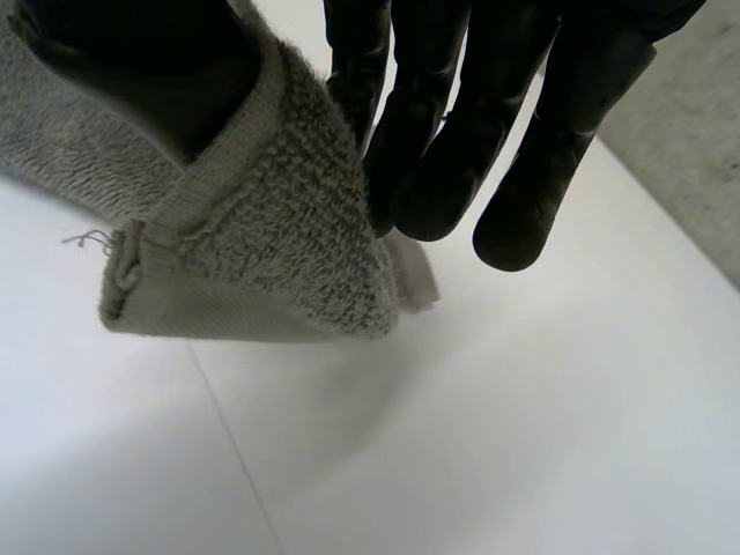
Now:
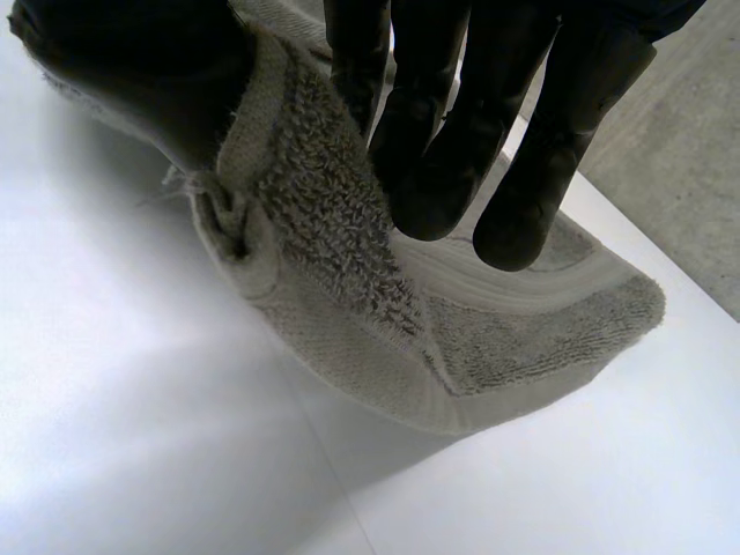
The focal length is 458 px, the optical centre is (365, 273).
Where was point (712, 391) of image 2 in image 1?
[642, 310]
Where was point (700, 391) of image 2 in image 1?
[628, 310]
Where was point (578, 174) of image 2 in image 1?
hidden
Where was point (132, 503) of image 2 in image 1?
out of view
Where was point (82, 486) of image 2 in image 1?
out of view
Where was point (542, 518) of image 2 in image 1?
[420, 422]
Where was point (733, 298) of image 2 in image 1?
[692, 219]
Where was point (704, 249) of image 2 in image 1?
[669, 168]
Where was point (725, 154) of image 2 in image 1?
[699, 64]
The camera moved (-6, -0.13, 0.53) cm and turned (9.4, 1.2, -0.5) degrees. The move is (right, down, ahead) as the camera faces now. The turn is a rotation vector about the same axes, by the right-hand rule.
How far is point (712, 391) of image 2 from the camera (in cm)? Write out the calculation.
In image 1: (642, 310)
Lens distortion: small
Corrected for the turn = (642, 310) rotated by (-9.4, -1.2, 0.5) degrees = (636, 389)
Disparity in x = 636 - 712 = -76 px
Pixels from centre = 636 - 365 = 271 px
Depth = (focal length × move right - pixels from centre × move ahead) / disparity = (458 × (-6) - 271 × 0.53) / (-76) = (-2748 - 143.63) / (-76) = -2891.63 / (-76) = 38.0 cm
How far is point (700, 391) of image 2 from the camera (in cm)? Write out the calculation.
In image 1: (628, 310)
Lens distortion: small
Corrected for the turn = (628, 310) rotated by (-9.4, -1.2, 0.5) degrees = (622, 389)
Disparity in x = 622 - 700 = -78 px
Pixels from centre = 622 - 365 = 257 px
Depth = (focal length × move right - pixels from centre × move ahead) / disparity = (458 × (-6) - 257 × 0.53) / (-78) = (-2748 - 136.21) / (-78) = -2884.21 / (-78) = 37.0 cm
